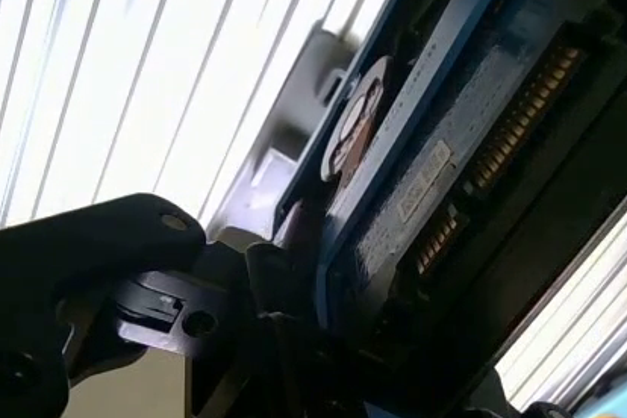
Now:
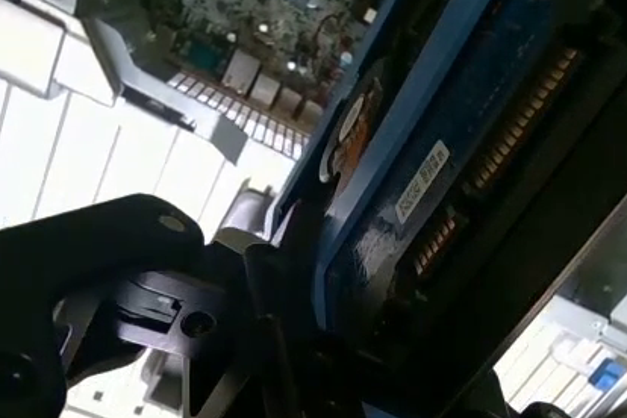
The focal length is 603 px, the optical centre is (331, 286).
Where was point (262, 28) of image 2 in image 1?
out of view
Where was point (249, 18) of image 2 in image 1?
out of view
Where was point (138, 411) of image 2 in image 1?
hidden
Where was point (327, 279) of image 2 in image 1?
moved
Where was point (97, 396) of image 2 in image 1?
hidden
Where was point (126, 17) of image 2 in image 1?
out of view
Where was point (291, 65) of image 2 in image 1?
out of view
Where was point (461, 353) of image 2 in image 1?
on the gripper
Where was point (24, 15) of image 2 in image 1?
out of view
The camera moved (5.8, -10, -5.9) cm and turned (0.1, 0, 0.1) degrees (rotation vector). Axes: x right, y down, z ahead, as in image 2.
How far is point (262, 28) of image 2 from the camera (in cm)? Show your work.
In image 1: out of view, so can't triangulate
Estimated depth ~ 39.1 cm
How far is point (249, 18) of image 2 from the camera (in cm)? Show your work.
In image 1: out of view, so can't triangulate
Estimated depth ~ 39.5 cm
